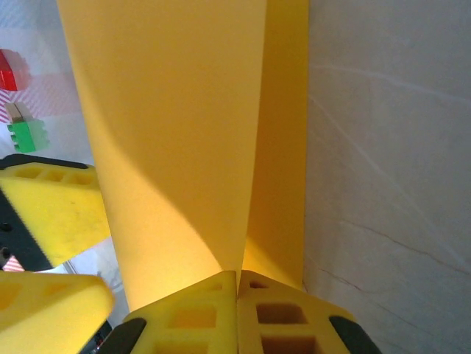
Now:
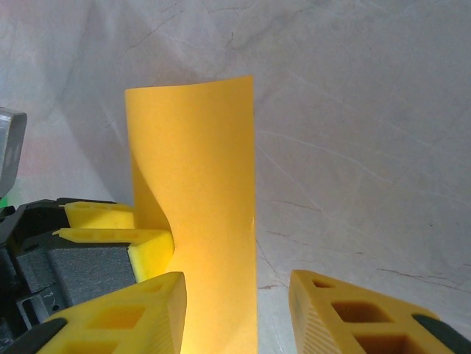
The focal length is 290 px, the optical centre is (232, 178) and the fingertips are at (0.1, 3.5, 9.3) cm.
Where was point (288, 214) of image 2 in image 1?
[377, 256]
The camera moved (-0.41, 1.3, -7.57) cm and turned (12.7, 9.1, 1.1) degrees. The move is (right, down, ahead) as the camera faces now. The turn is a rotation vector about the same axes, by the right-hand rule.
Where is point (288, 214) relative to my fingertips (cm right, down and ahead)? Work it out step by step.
In image 1: (377, 256)
Lens distortion: small
Without the rotation = (377, 256) rotated by (-12.7, -9.1, -1.1) degrees = (335, 320)
Parallax in y = 320 − 214 = 106 px
Pixels from centre = 320 − 178 = 142 px
Depth = (focal length × move down − pixels from centre × move ahead) / parallax = (290 × 1.3 − 142 × (-7.57)) / 106 = (377 − (-1074.94)) / 106 = 1451.94 / 106 = 13.7 cm
Right of the camera = (x − centre x) × depth / focal length = (288 − 232) × 13.7 / 290 = 2.6 cm
Down from the camera = (y − centre y) × depth / focal length = (214 − 178) × 13.7 / 290 = 1.7 cm
From the fingertips = (right, down, depth) − fingertips = (2.6, 1.7, 13.7) − (0.1, 3.5, 9.3) = (2.5, -1.8, 4.4) cm
Is that point where the fingertips would close? no
